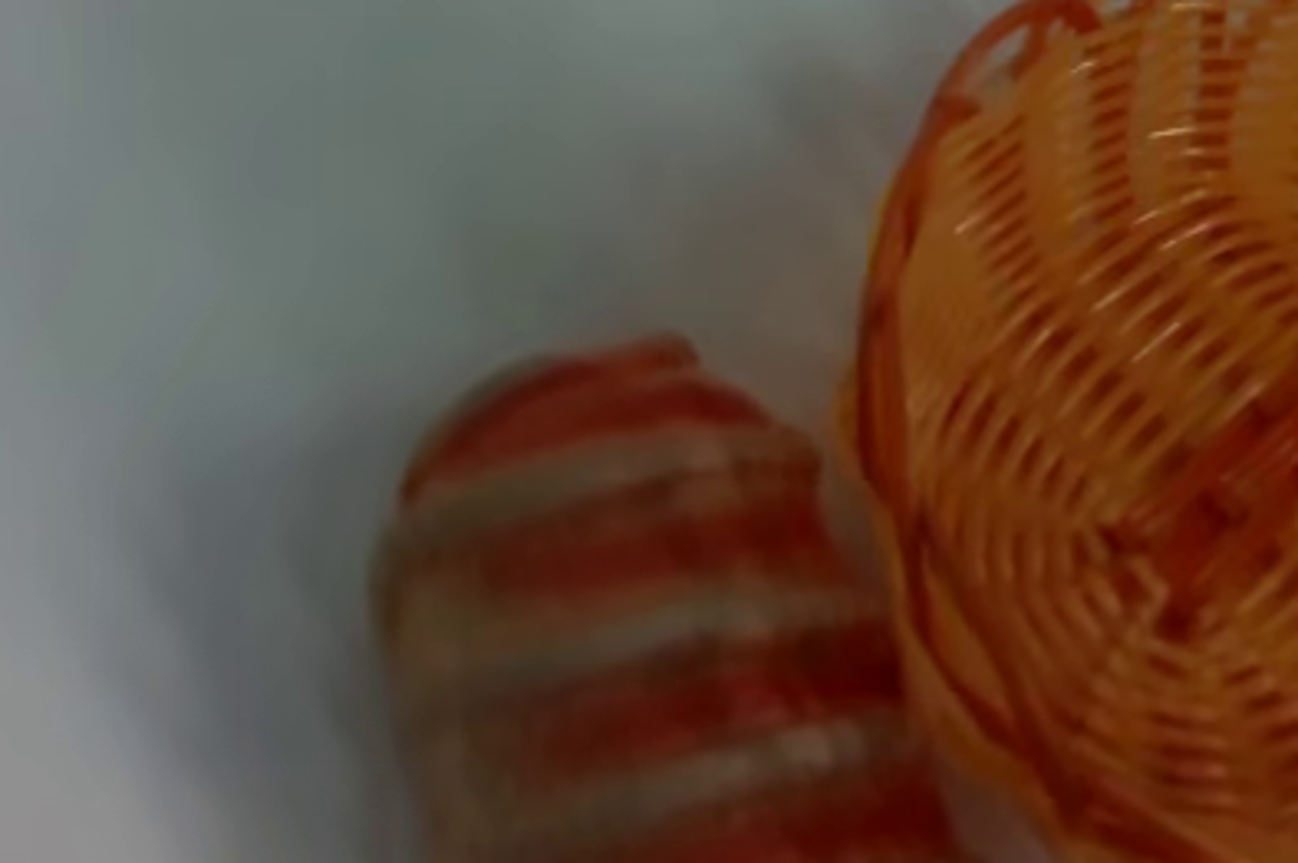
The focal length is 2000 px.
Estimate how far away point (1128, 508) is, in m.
0.263
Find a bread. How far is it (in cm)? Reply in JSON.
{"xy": [677, 693], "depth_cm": 21.8}
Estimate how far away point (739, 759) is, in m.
0.216
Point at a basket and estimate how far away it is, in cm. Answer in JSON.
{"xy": [1223, 416], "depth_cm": 27.4}
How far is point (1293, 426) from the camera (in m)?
0.276
